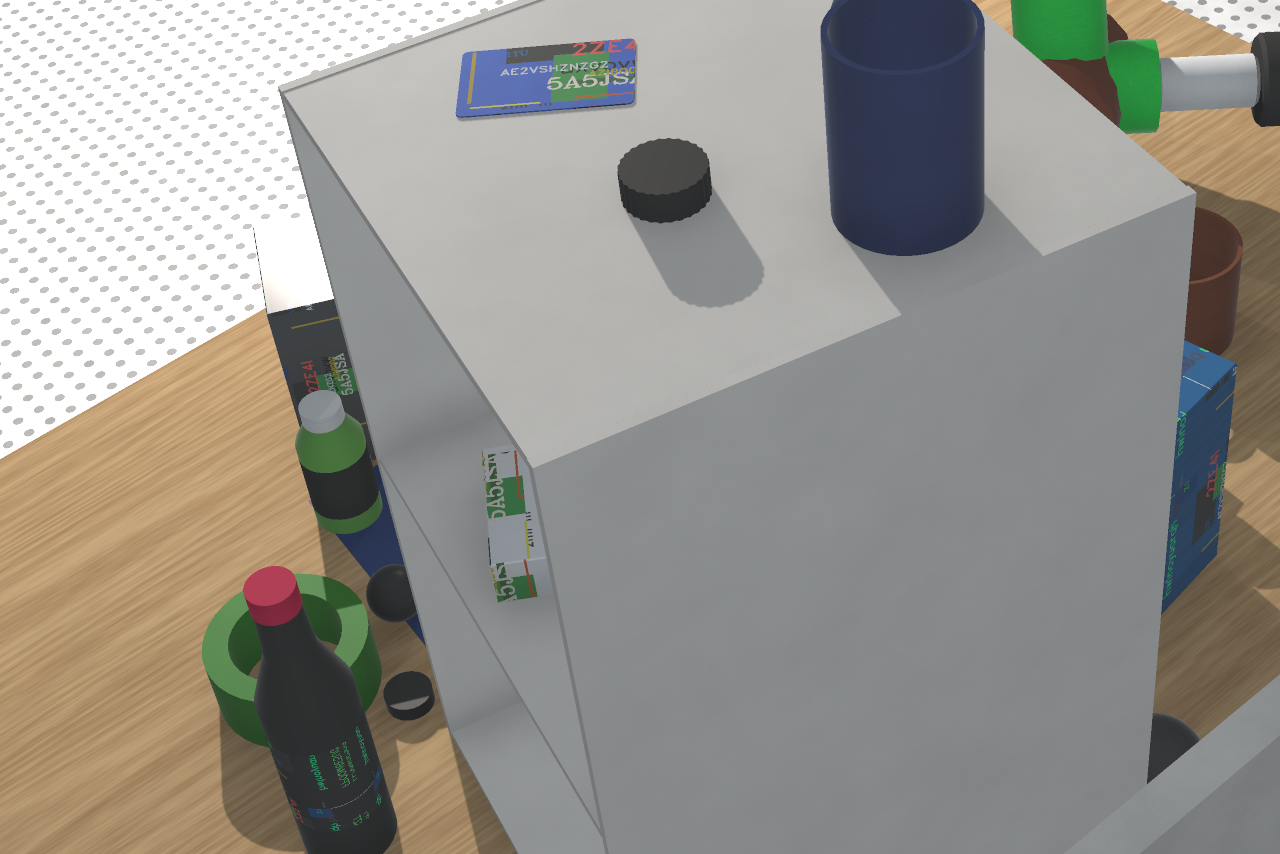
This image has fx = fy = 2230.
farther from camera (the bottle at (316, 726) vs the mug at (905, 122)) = bottle
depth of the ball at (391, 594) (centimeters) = 150
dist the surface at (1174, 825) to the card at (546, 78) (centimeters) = 46
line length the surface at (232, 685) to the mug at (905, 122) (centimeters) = 71
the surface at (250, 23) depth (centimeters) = 323
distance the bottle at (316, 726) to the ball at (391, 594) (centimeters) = 22
